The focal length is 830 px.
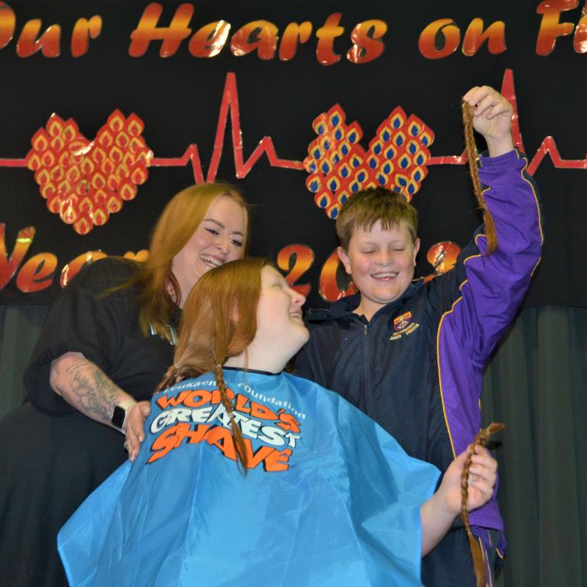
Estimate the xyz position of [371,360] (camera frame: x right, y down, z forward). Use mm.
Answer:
(197, 169, 2080)

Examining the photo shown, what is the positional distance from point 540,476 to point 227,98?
1783mm

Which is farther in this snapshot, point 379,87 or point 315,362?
point 379,87

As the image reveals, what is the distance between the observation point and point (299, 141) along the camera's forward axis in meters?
3.07

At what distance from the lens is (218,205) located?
239 cm

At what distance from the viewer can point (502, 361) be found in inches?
119

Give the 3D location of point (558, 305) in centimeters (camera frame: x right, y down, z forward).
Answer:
(91, 4, 285)

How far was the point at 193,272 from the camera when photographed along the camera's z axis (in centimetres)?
229

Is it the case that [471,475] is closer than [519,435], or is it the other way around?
[471,475]

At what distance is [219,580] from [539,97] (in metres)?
2.20

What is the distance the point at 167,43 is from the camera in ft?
10.5

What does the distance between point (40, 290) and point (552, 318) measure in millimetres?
1876

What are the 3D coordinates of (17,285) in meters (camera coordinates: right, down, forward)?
(-1.03, -0.03, 3.08)

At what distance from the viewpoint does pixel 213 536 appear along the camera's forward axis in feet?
4.89

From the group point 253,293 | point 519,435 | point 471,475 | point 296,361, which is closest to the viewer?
point 471,475

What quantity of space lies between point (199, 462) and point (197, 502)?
0.27 ft

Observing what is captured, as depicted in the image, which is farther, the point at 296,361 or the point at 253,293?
the point at 296,361

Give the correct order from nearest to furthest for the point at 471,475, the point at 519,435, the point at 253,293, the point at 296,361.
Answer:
the point at 471,475 → the point at 253,293 → the point at 296,361 → the point at 519,435

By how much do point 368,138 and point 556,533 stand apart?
1.54 m

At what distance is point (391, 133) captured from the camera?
303cm

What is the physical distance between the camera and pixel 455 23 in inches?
120

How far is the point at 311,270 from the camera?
2965mm

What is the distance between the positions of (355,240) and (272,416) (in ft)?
2.30
